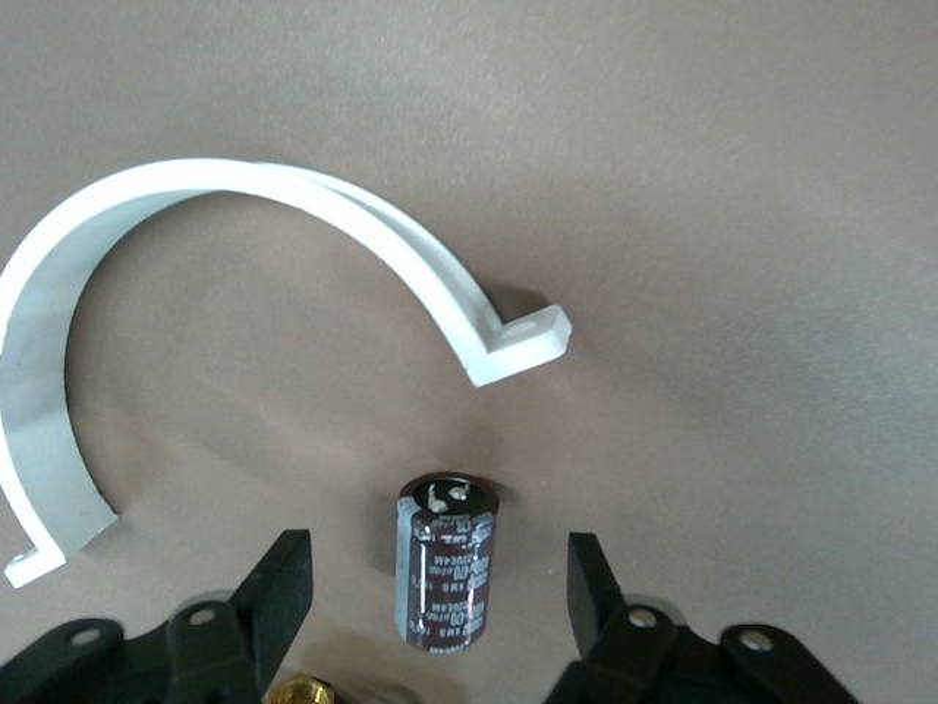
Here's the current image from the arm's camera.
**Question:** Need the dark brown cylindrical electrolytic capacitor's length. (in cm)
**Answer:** 5.3 cm

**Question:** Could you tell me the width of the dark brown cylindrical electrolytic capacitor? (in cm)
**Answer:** 2.7 cm

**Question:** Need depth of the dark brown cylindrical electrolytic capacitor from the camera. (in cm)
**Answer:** 16.4 cm

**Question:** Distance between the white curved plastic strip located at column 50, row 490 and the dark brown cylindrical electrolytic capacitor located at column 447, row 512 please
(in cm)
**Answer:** 13.1 cm

